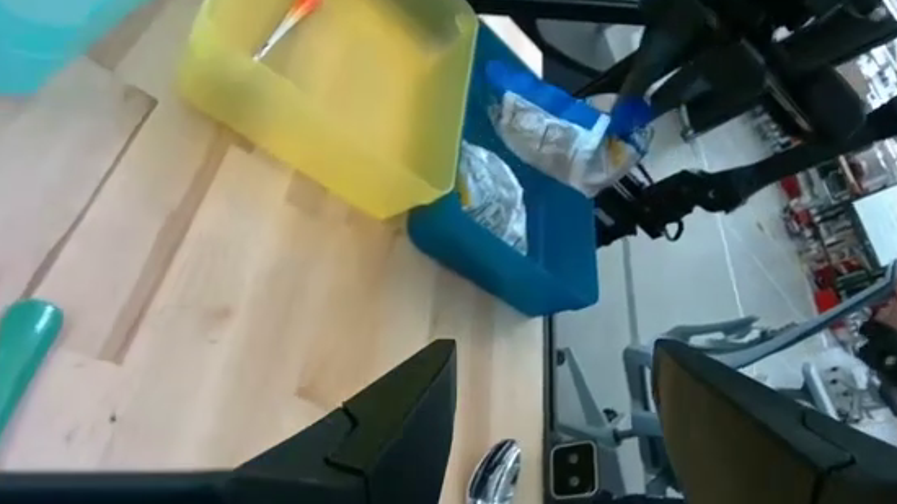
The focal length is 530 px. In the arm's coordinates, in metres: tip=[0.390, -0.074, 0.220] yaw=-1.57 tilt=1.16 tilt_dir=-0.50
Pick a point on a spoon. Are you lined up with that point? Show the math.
Spoon: pixel (494, 477)
Going straight down, the gripper lands at: (157, 499)
Gap right in the image: about 0.205 m
Gap up in the image: about 0.041 m
Image right, in the arm's axes = (cos(yaw), sin(yaw)) = (cos(-1.57), sin(-1.57)) = (0.001, -1.000)
Image up, in the arm's axes = (-sin(yaw), cos(yaw)) = (1.000, 0.001)
Move = gap right * image right + gap up * image up = 0.205 * (0.001, -1.000) + 0.041 * (1.000, 0.001) = (0.041, -0.205) m
Goal = tip + move = (0.390, -0.074) + (0.041, -0.205) = (0.431, -0.279) m
Length of the move = sqrt(0.041^2 + (-0.205)^2) = 0.209 m
Lined up (within 0.02 m)? 0.209 >= 0.02, so no
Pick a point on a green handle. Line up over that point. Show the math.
Green handle: pixel (30, 320)
Going straight down, the gripper lands at: (157, 499)
Gap right in the image: about -0.075 m
Gap up in the image: about 0.063 m
Image right, in the arm's axes = (cos(yaw), sin(yaw)) = (cos(-1.57), sin(-1.57)) = (0.001, -1.000)
Image up, in the arm's axes = (-sin(yaw), cos(yaw)) = (1.000, 0.001)
Move = gap right * image right + gap up * image up = -0.075 * (0.001, -1.000) + 0.063 * (1.000, 0.001) = (0.063, 0.075) m
Goal = tip + move = (0.390, -0.074) + (0.063, 0.075) = (0.453, 0.001) m
Length of the move = sqrt(0.063^2 + 0.075^2) = 0.098 m
Already lined up (within 0.02 m)? 0.098 >= 0.02, so no
